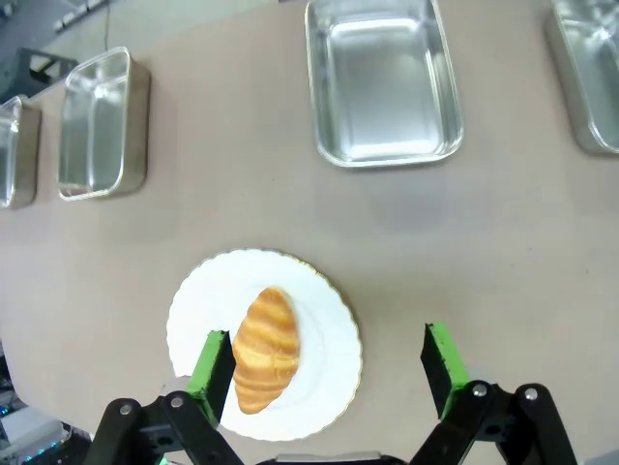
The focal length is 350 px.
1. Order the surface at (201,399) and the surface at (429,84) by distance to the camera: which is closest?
surface at (201,399)
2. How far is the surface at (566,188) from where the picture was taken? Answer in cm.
29
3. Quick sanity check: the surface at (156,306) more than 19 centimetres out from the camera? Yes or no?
Yes.
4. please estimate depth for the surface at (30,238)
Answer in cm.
45
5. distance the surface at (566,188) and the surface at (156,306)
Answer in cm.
49
